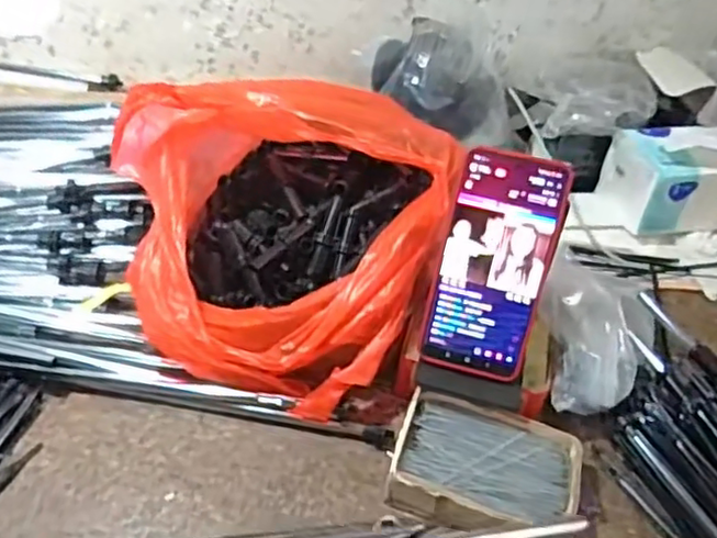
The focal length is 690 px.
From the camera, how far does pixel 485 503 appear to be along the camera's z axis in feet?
1.55

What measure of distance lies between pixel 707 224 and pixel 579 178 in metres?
0.14

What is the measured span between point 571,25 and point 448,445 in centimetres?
56.5

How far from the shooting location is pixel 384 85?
738 mm

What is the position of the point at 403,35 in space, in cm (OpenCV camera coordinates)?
(5.1, -26.4, 77.7)

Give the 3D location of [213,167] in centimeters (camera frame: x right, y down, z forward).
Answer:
(-13.0, -9.1, 61.6)

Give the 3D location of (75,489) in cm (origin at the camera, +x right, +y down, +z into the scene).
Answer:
(-20.2, 15.7, 48.9)

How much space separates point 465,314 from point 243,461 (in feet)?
0.66

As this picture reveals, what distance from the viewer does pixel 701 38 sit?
32.91 inches

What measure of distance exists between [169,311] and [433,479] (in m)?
0.23

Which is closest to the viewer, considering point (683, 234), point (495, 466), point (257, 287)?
point (495, 466)

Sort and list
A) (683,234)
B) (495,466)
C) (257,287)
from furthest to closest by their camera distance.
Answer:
(683,234) → (257,287) → (495,466)

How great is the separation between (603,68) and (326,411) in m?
0.52

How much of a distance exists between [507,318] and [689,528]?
202 mm

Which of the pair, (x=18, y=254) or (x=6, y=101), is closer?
(x=18, y=254)

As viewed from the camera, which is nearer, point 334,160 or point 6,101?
point 334,160

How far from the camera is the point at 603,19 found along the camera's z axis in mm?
810

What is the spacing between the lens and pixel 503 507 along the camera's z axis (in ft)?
1.55

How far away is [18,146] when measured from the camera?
71.5cm

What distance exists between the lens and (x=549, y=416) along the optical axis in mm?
569

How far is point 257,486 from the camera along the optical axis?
50.4cm

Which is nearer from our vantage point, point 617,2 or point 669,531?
point 669,531

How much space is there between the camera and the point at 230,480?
0.51m
